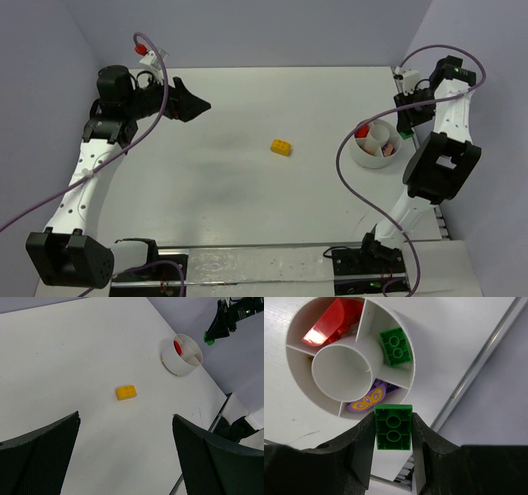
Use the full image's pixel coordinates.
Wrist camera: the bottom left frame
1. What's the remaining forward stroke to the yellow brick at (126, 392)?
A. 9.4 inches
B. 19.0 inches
A.
